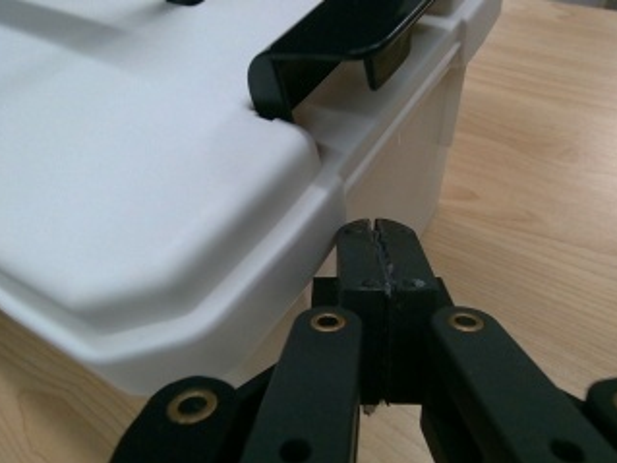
Is the gap between the camera and the spot at pixel 600,53 smaller than 0.6 m? Write 1 for yes and 0 for no.
=> 1
Which one is deeper in the image, the spot at pixel 554,88 or the spot at pixel 12,392?
=> the spot at pixel 554,88
Please report the distance between the lens and the spot at pixel 366,33.
=> 0.065 m
Find the depth of the spot at pixel 207,277.
=> 0.076 m
Work out how far the spot at pixel 600,53 is from the spot at pixel 12,392.
=> 0.439 m
Tell me the distance from the camera to the spot at pixel 374,144.
=> 0.088 m
I want to know how far the spot at pixel 366,33 is from the spot at pixel 207,277.
=> 0.049 m
